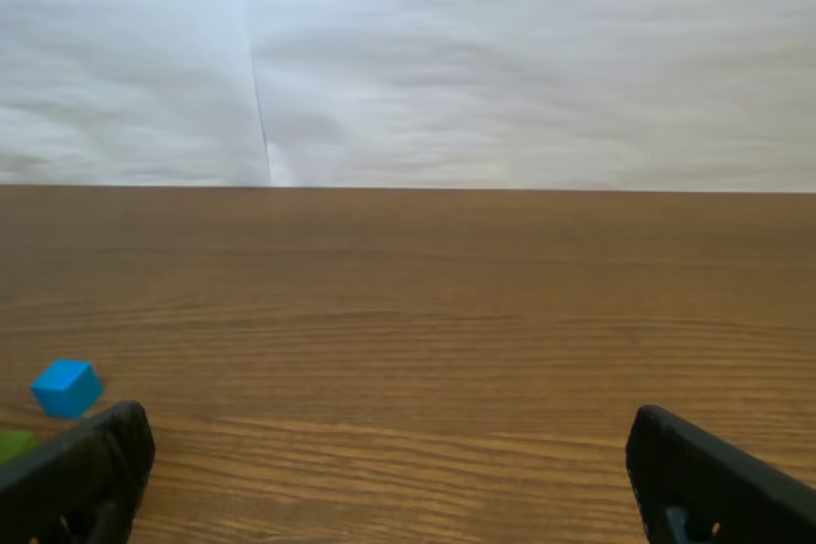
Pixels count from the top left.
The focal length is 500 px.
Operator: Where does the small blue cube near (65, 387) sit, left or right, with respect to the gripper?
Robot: Left
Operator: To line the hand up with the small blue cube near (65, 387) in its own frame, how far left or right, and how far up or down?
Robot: Left 0.212 m and down 0.141 m
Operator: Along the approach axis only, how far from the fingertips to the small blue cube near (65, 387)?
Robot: 0.170 m
